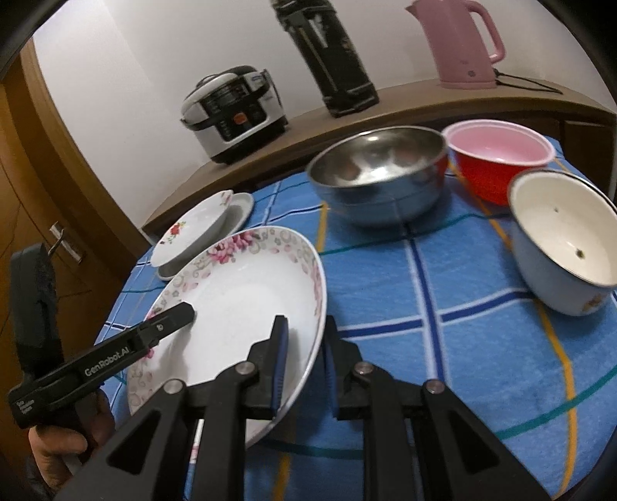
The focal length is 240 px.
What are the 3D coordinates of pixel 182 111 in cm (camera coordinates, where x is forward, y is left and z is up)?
(40.5, 27.1, 34.8)

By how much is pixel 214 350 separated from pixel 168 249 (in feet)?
0.918

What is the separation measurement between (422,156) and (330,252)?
0.127 metres

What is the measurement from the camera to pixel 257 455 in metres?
0.103

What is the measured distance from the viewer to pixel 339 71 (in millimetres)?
317

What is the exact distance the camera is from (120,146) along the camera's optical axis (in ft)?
1.562

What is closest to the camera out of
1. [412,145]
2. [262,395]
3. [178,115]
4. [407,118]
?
[262,395]

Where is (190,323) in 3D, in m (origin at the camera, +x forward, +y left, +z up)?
(0.186, 0.096, -0.052)

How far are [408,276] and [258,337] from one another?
11.1 cm

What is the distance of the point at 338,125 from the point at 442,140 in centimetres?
23.8

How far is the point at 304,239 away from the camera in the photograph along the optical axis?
14.7 centimetres

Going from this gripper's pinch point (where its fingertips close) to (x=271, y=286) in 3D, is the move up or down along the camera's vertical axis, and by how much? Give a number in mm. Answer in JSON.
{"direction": "up", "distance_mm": 20}

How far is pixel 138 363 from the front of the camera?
0.484ft

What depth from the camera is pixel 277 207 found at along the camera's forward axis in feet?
1.006

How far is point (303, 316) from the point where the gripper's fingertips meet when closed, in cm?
0.9

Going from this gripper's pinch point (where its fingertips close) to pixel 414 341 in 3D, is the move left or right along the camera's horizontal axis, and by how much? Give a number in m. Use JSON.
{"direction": "right", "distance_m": 0.064}

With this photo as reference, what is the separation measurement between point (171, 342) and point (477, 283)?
0.241 meters

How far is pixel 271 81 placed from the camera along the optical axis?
1.399 ft

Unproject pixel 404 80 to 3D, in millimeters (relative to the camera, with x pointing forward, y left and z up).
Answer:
(506, -317, 561)

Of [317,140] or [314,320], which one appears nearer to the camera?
[314,320]

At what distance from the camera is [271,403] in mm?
64

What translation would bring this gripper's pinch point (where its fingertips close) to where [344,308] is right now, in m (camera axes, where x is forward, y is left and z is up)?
(0.030, -0.029, 0.006)

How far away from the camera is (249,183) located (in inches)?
16.85

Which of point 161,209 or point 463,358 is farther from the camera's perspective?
point 161,209

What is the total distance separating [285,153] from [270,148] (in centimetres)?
6.5

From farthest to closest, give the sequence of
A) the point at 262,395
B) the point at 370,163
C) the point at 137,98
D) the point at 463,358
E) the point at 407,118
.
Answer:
the point at 137,98 → the point at 407,118 → the point at 370,163 → the point at 463,358 → the point at 262,395

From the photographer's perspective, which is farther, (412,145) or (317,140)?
(317,140)
